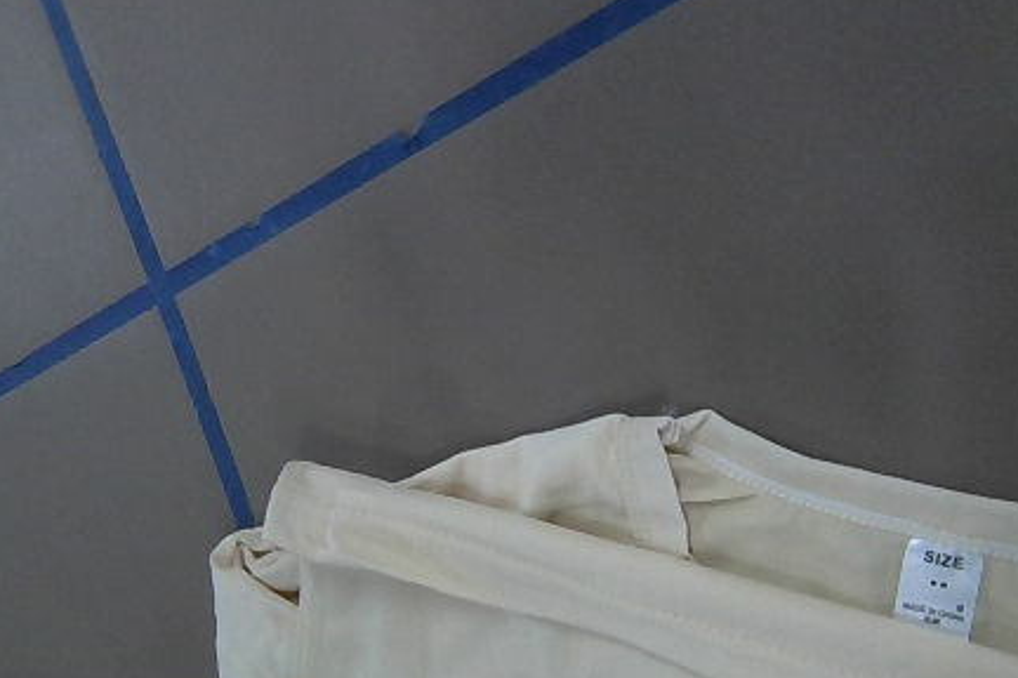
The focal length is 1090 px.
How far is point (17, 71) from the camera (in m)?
0.45
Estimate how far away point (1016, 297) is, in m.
0.29
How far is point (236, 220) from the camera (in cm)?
40.5
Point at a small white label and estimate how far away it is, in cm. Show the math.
Location: (941, 577)
Edge pixels: (928, 626), (950, 546)
Apparent size = sqrt((950 - 928)^2 + (626 - 546)^2) = 83 px
Real size ≈ 2.3 cm
Depth = focal length * real size / apparent size = 1090 * 2.3 / 83 = 30.2 cm
